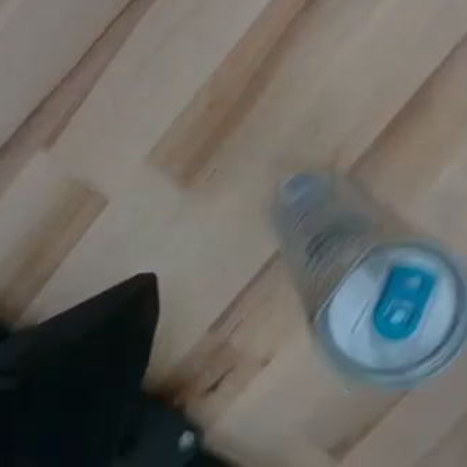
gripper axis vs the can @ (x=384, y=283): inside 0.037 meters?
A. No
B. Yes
B
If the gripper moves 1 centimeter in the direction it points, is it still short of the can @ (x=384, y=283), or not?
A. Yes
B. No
A
